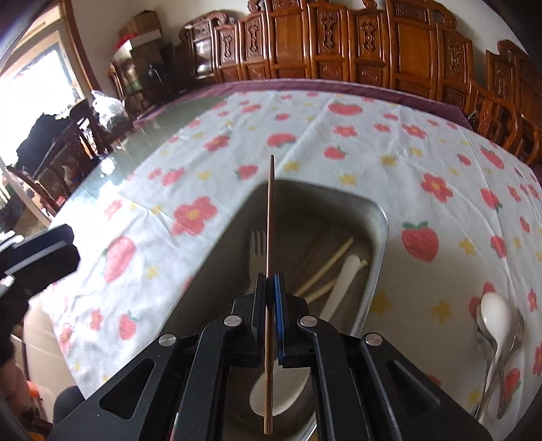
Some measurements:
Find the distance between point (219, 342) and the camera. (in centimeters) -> 6.6
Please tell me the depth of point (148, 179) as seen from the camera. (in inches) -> 13.8
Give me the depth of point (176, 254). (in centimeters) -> 22.9
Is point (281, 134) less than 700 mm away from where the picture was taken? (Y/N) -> Y
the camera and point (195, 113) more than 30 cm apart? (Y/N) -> Y
